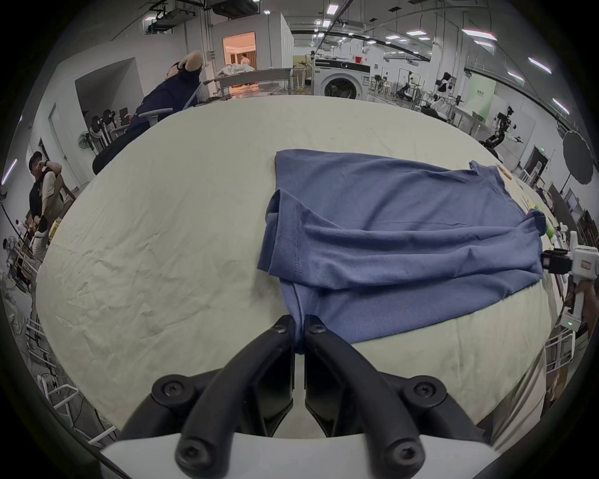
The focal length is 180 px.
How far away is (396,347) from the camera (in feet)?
0.403

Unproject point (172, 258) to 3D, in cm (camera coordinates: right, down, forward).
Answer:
(-14.1, 2.0, 16.2)

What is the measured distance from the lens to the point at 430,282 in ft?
0.534

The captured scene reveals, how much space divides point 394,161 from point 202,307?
1.144ft

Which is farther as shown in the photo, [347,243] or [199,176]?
[199,176]

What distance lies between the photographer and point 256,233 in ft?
0.601

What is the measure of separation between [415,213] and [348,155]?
147 millimetres

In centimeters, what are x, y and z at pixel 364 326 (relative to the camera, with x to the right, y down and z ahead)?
(5.8, 7.9, 14.2)

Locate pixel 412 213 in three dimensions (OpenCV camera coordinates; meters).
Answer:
(0.151, -0.035, 0.204)

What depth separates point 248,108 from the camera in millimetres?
534

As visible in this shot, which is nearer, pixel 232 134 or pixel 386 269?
pixel 386 269

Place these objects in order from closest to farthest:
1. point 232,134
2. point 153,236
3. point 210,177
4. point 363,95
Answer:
point 153,236
point 210,177
point 232,134
point 363,95

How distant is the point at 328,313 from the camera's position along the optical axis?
0.487 ft

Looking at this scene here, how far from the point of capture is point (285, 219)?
0.179 metres

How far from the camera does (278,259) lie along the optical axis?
0.158 metres

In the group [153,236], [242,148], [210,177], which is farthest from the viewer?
[242,148]

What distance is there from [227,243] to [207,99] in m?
6.644

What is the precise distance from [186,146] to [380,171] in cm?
43.7

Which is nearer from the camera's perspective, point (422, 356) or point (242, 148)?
point (422, 356)

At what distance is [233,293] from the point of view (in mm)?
146

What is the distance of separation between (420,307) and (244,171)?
0.295 m

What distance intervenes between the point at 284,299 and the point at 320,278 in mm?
38

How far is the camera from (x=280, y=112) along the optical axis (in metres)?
0.461
